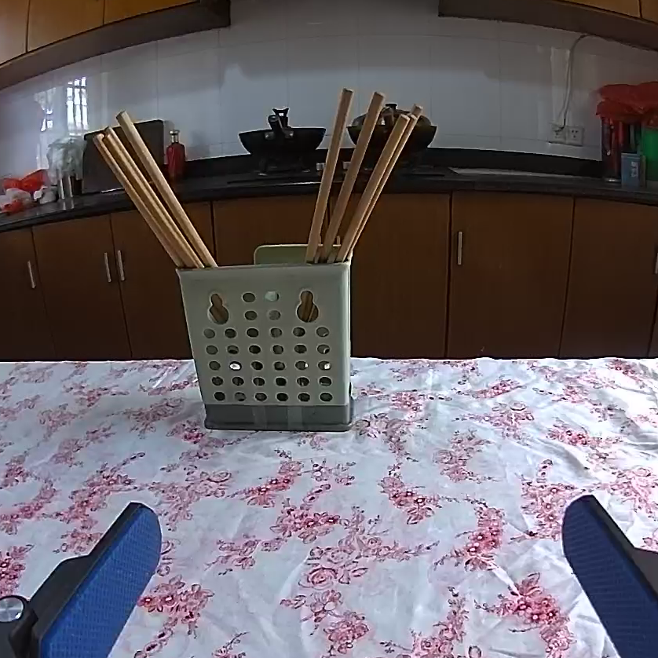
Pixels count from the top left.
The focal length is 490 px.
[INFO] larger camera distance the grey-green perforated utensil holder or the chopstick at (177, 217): grey-green perforated utensil holder
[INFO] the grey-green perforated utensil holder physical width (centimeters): 12.5
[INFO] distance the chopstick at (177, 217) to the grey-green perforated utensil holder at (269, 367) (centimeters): 13.4
